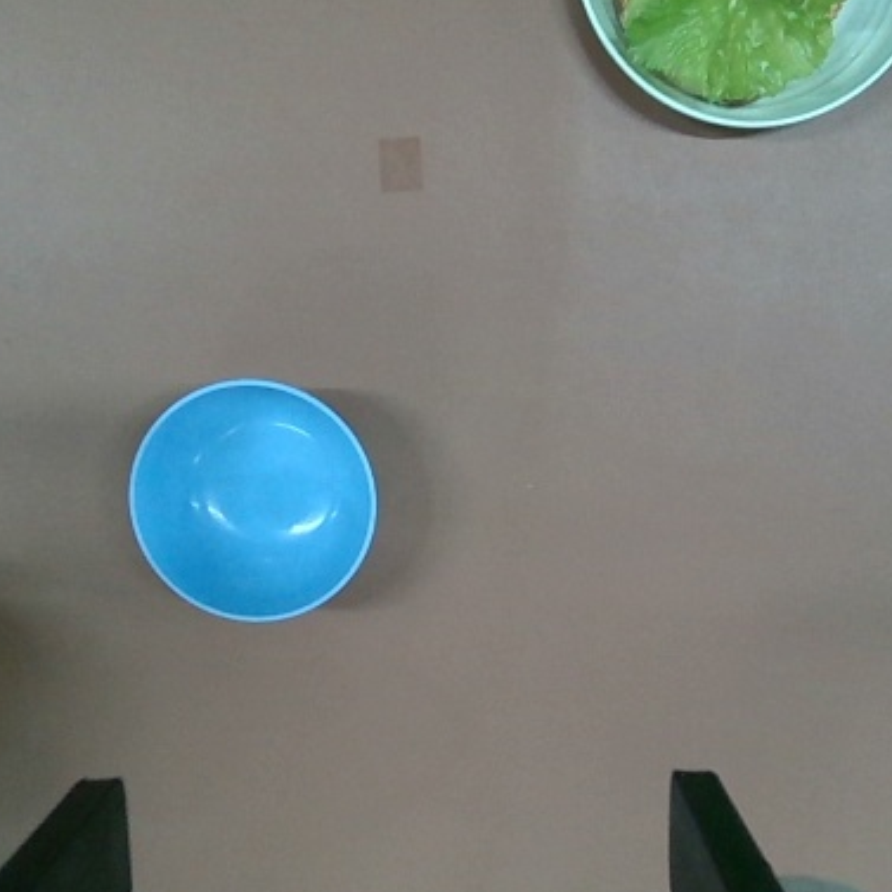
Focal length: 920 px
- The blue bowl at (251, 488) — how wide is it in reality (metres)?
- 0.134 metres
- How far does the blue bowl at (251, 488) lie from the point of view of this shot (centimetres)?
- 54.5 centimetres
